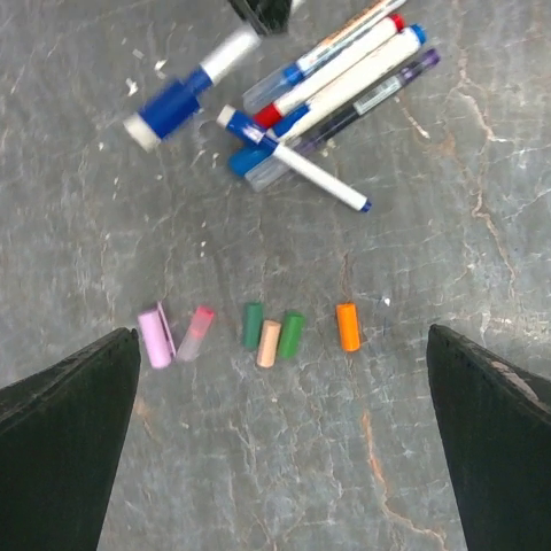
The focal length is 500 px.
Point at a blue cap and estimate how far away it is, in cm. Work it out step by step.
Position in the image: (248, 157)
Edges: (231, 171), (260, 148)
Apparent span = sqrt((260 - 231)**2 + (171 - 148)**2) = 37 px
Physical span ~ 2.4 cm
Distance = focal length * physical span / apparent span = 500 * 2.4 / 37 = 32.4 cm
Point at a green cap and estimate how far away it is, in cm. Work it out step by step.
Position in the image: (292, 330)
Edges: (285, 357), (296, 312)
Apparent span = sqrt((296 - 285)**2 + (357 - 312)**2) = 46 px
Physical span ~ 3.2 cm
Distance = focal length * physical span / apparent span = 500 * 3.2 / 46 = 34.8 cm
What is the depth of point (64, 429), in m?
0.100
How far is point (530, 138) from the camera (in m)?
0.306
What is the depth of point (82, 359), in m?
0.116
